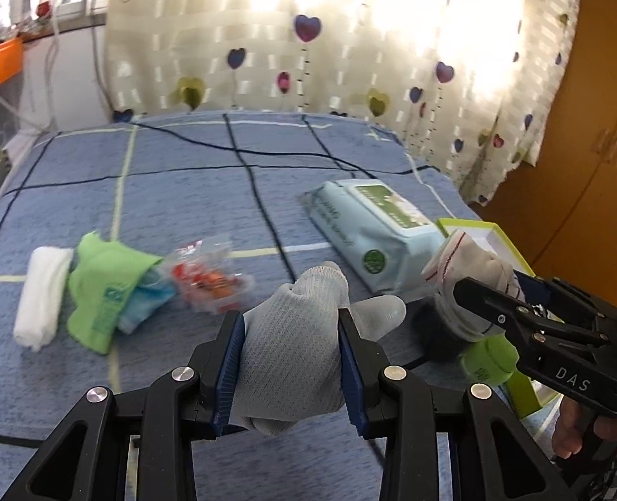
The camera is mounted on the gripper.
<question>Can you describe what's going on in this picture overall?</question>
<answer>A black gripper holds a pale knitted item above a blue, lined bedspread, while another black gripper on the right holds a white fabric item with a hand visible beside it. Various small things lie on the bedspread, including a green item, a clear wrapper with something red inside and a pale blue packet. Behind them are a curtain with a heart pattern and a brown wooden cabinet.</answer>
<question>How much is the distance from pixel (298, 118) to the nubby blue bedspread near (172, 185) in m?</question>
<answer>0.338 m</answer>
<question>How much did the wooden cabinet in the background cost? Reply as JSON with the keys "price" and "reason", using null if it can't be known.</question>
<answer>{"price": null, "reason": "The photo doesn't show what it cost."}</answer>
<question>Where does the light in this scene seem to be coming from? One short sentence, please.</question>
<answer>Bright light is shining through the curtain at the back.</answer>
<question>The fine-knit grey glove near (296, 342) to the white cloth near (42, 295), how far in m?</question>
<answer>0.218 m</answer>
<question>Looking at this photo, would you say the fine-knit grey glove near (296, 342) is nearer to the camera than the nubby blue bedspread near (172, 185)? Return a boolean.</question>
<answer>True</answer>
